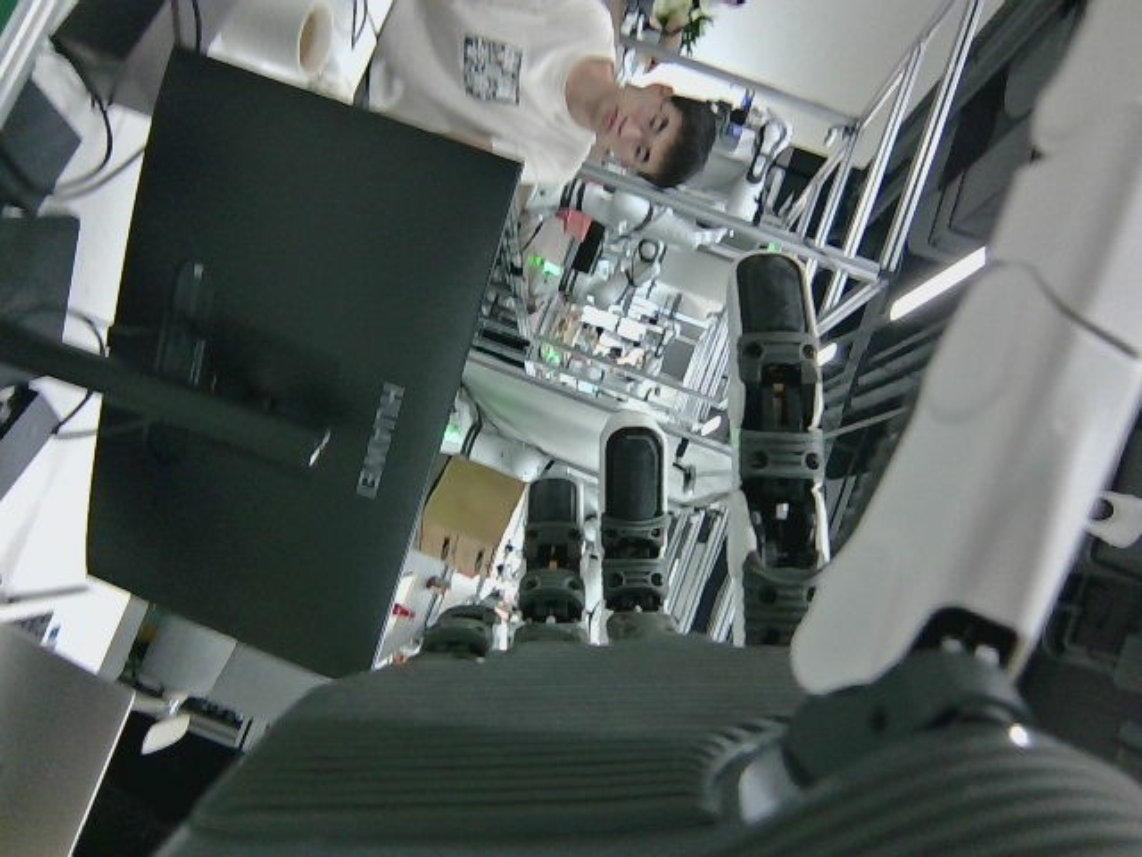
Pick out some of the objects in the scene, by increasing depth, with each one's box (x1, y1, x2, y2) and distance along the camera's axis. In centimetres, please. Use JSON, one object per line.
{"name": "black computer monitor", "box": [87, 52, 519, 677], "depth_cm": 69.5}
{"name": "silver laptop", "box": [0, 625, 132, 857], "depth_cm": 78.6}

